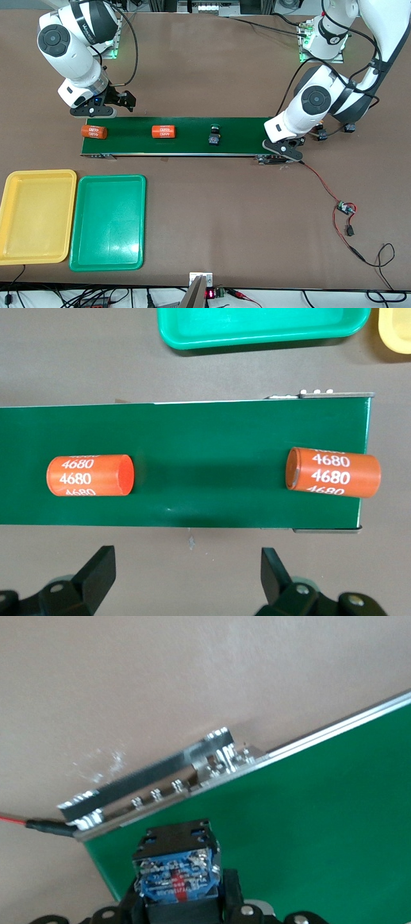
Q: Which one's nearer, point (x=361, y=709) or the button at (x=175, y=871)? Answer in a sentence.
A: The button at (x=175, y=871) is closer to the camera.
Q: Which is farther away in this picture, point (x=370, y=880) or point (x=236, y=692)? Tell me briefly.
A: Point (x=236, y=692), by depth.
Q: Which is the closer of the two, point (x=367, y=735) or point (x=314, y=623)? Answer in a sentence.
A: Point (x=367, y=735) is closer to the camera.
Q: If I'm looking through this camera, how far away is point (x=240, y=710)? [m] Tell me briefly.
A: 0.252 m from the camera.
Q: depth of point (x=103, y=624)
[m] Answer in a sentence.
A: I'd estimate 0.235 m.
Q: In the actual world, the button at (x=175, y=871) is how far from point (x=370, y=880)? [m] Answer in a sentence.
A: It comes to 0.155 m.
